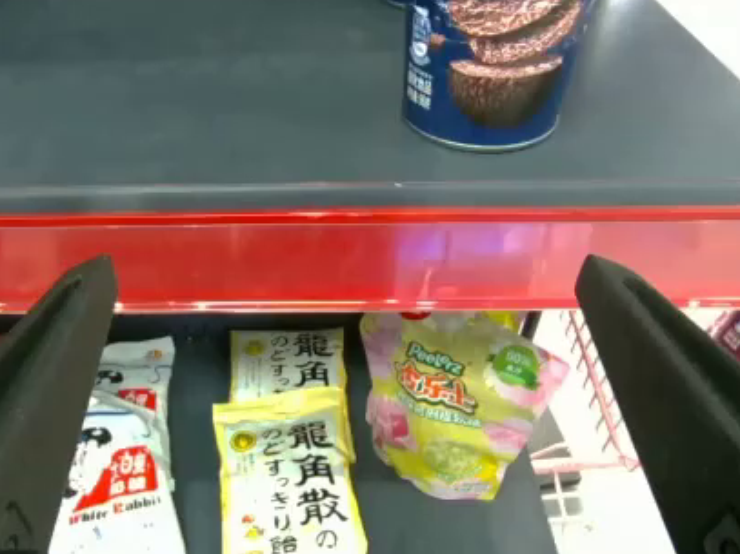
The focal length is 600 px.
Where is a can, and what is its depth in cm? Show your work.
Pixel: (495, 20)
Edge pixels: (408, 59), (573, 59)
Size in the image = 573 − 408 = 165 px
Physical size ≈ 5.9 cm
Distance = focal length × physical size ÷ size in the image = 600 × 5.9 ÷ 165 = 21.5 cm
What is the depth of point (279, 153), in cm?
23.8
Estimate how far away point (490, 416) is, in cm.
47.8
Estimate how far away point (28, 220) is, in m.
0.221
